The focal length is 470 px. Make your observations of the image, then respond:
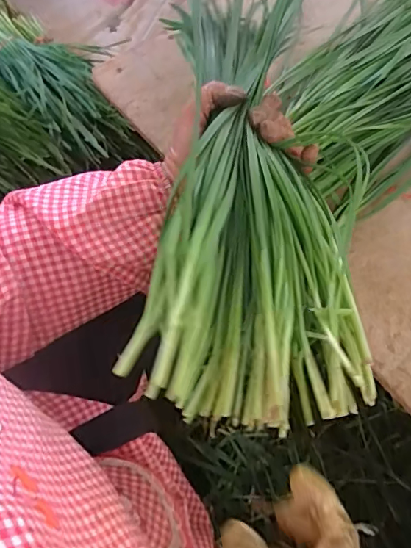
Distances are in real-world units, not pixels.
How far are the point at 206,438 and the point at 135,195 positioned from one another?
0.443 metres

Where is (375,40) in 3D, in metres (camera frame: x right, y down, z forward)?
(0.199, -0.275, 0.495)

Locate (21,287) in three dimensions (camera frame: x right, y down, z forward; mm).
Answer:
(-123, 5, 331)

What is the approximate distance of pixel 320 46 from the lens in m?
0.513

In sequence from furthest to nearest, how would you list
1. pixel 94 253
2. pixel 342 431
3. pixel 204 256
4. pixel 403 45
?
pixel 342 431 → pixel 403 45 → pixel 94 253 → pixel 204 256

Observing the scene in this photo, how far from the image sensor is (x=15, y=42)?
2.780ft

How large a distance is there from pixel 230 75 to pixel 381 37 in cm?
26.0

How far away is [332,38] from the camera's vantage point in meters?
0.512

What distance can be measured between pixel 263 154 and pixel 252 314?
0.113 m

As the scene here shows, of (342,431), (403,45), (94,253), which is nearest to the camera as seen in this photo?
(94,253)

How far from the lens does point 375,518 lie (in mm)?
623

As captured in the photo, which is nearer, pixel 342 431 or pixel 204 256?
pixel 204 256

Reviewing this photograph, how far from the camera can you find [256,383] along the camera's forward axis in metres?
0.285

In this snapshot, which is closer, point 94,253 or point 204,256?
point 204,256

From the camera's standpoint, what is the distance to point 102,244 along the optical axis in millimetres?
327

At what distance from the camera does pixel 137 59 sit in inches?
20.68

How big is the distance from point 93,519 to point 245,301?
13.9 centimetres

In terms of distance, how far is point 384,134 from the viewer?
0.431m

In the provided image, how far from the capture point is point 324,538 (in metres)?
0.278

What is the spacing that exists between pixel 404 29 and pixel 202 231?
411 millimetres

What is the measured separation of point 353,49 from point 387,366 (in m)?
0.348

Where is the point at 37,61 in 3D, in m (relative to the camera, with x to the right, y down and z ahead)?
(-0.305, -0.393, 0.820)
